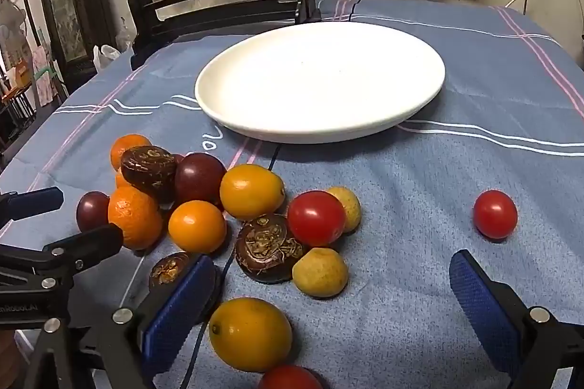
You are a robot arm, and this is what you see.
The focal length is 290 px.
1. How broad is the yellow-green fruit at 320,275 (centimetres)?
2.7
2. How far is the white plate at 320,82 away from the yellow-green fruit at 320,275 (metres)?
0.225
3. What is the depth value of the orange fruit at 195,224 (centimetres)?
15.7
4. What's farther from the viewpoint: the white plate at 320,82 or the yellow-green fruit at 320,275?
white plate
